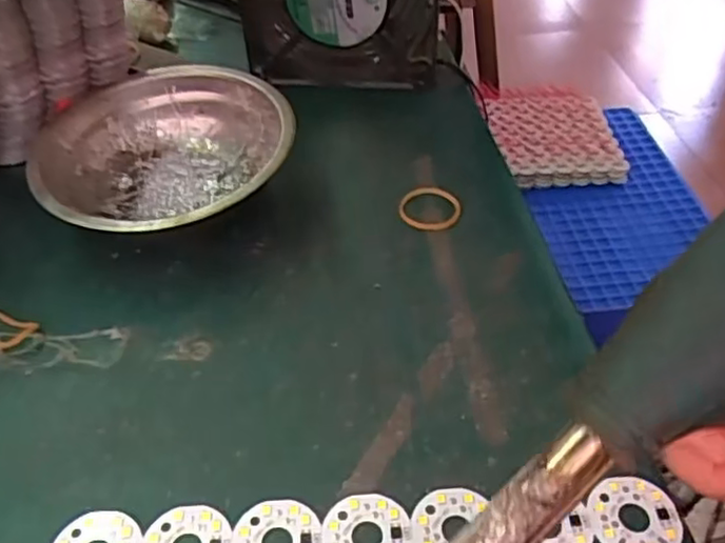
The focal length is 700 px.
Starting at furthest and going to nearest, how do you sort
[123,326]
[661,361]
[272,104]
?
[272,104] → [123,326] → [661,361]

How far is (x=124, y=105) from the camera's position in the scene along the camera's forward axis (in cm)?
38.8

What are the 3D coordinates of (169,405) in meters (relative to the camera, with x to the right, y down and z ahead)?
(-0.078, 0.054, 0.281)

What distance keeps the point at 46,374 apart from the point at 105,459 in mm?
54

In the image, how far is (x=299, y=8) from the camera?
420 millimetres

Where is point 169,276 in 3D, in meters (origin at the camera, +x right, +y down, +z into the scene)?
(-0.093, 0.002, 0.335)

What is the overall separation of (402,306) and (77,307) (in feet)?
0.49

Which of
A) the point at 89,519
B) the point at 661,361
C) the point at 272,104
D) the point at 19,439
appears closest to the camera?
the point at 661,361

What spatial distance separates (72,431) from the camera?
274 millimetres

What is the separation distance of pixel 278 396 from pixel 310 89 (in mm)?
242

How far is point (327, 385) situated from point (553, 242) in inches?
32.58

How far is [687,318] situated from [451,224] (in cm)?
17.9

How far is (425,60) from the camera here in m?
0.44

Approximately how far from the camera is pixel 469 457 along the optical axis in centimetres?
26.0

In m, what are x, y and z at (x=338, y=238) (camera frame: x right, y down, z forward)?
(-0.012, -0.017, 0.351)

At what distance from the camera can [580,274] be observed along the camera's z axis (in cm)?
100.1

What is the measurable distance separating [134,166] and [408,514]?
0.25 m

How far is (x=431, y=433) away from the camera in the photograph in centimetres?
26.8

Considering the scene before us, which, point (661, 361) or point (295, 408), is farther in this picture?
point (295, 408)

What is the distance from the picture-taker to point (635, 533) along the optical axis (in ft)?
0.78

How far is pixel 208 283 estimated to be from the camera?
32.9cm

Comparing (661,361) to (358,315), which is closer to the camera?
(661,361)
